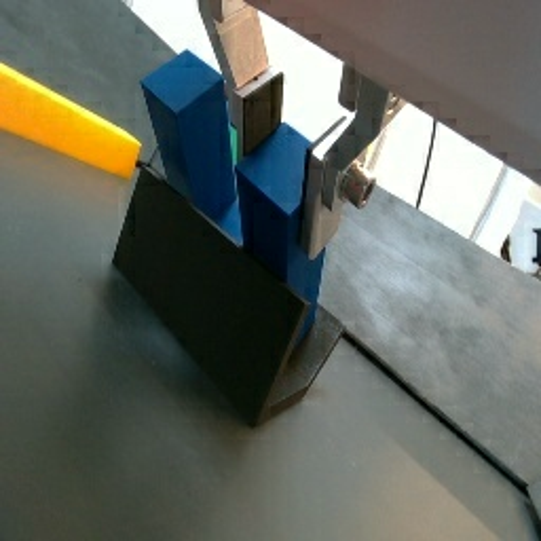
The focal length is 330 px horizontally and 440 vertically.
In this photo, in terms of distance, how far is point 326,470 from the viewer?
0.152 meters

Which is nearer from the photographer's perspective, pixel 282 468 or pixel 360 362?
pixel 282 468

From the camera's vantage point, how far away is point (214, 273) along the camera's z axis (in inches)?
6.38

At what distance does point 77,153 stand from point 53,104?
42 mm

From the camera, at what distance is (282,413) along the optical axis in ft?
0.562

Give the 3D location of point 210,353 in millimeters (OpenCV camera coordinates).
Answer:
(-26, 30, 161)

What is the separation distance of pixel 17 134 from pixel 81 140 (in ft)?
0.185

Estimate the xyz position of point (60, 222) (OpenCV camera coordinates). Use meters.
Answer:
(-0.128, -0.024, 0.206)

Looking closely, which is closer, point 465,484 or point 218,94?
point 218,94

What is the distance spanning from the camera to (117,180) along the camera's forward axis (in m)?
0.366

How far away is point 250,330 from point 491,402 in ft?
0.944

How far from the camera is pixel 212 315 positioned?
162 millimetres

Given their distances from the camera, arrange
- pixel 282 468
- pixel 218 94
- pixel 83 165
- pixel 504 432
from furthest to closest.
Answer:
pixel 83 165, pixel 504 432, pixel 218 94, pixel 282 468

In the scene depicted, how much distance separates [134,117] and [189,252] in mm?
410

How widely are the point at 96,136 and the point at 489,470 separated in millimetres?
447

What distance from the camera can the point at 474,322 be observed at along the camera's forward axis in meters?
0.359

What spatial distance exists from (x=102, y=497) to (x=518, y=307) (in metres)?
0.429

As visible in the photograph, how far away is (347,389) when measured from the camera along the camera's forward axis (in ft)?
0.813

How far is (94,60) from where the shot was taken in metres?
0.454

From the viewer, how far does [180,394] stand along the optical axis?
13.9cm

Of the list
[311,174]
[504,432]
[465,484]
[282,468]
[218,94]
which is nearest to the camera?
[311,174]

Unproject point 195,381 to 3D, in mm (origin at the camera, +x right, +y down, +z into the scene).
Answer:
(-31, 37, 152)

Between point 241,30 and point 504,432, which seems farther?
point 504,432
